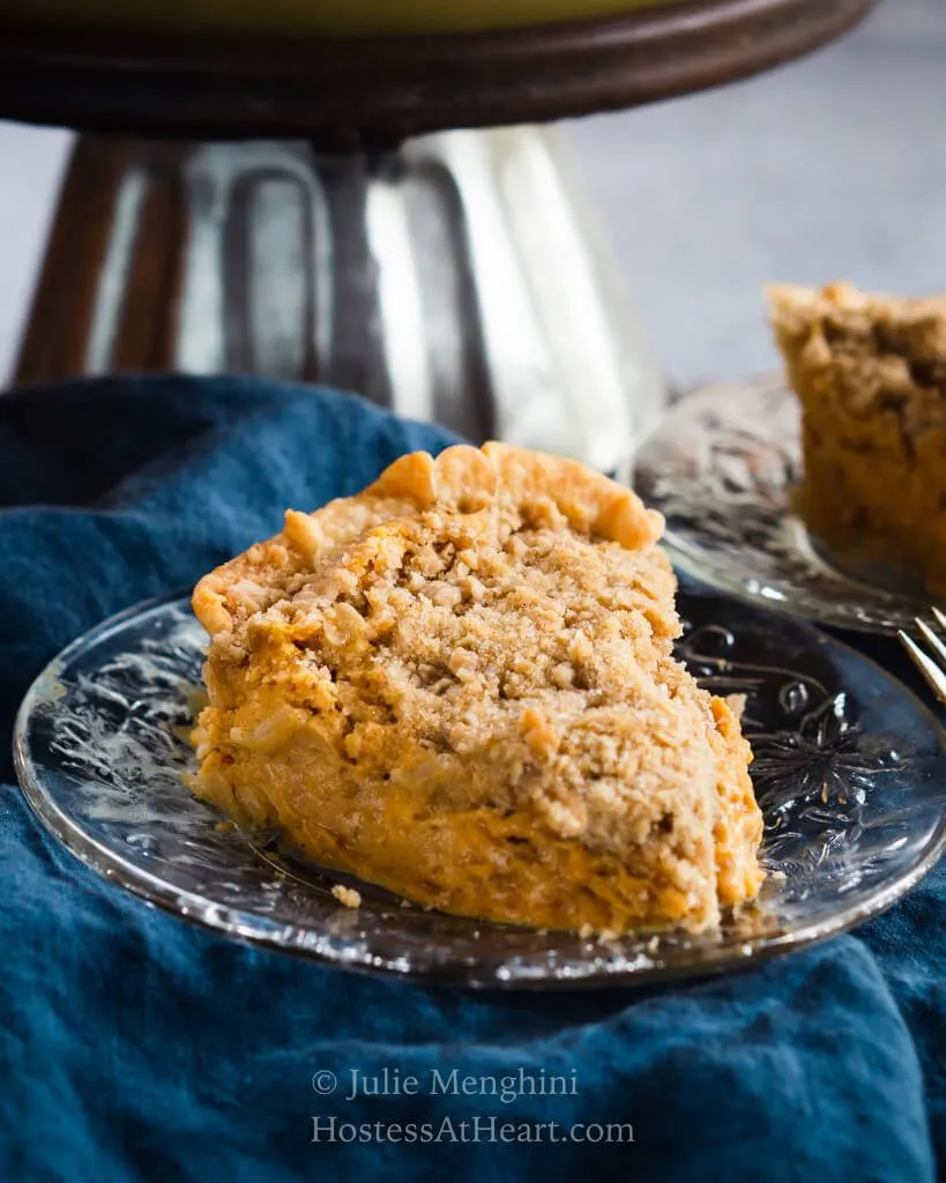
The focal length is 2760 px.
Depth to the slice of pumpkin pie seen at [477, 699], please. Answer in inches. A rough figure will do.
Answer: Estimated at 18 inches.
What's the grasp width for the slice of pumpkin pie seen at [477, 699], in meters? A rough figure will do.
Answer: I'd say 0.10 meters.
